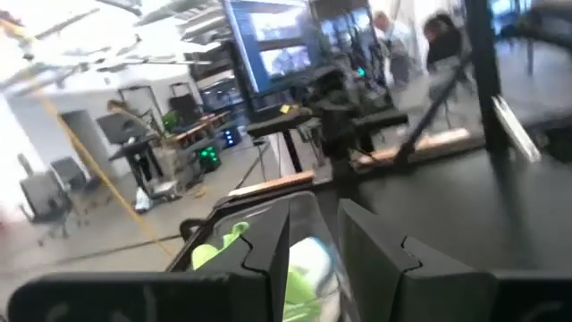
1. Point (58, 193) is how far from the camera? Measure in metres.
roughly 4.42 m
2. Point (267, 99) is how far from the camera? Measure in metres.
roughly 1.34 m
3. Point (280, 229) is how far from the camera? Measure in metres.
roughly 0.08 m
4. Point (71, 60) is how far from the camera? Measure in metres.
roughly 4.33 m
5. Point (153, 201) is how far from the camera? Measure in metres.
roughly 4.23 m
